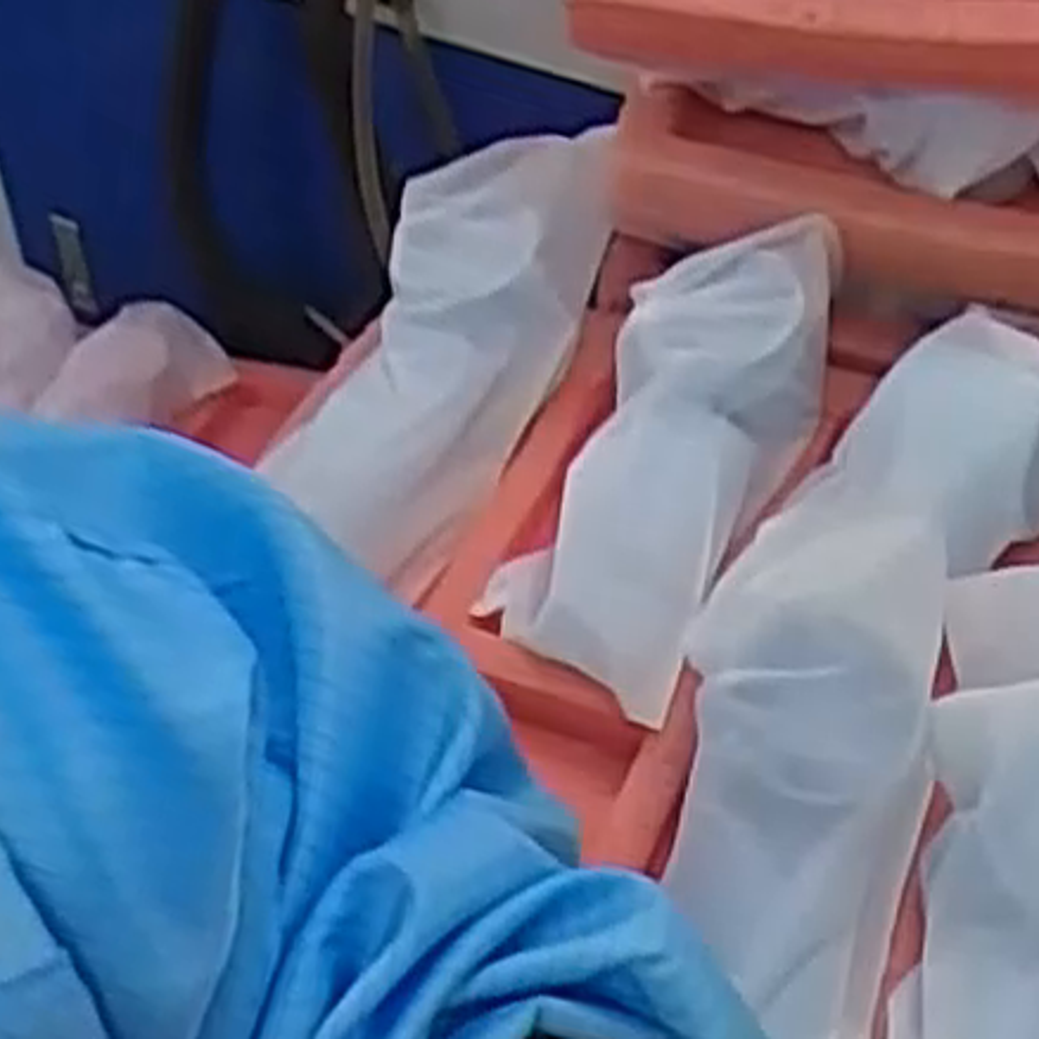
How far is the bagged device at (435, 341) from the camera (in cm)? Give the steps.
Edge pixels: (604, 125), (366, 570)
Real size ≈ 17.8 cm
Size in pixels = √((604 − 366)² + (570 − 125)²) = 505 px
Focal length ≈ 1750 px
Distance = focal length × real size ÷ size in pixels = 1750 × 17.8 ÷ 505 = 61.7 cm
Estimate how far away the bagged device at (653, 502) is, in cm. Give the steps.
Edge pixels: (816, 216), (581, 673)
Real size ≈ 17.0 cm
Size in pixels = √((816 − 581)² + (673 − 216)²) = 514 px
Distance = focal length × real size ÷ size in pixels = 1750 × 17.0 ÷ 514 = 57.9 cm
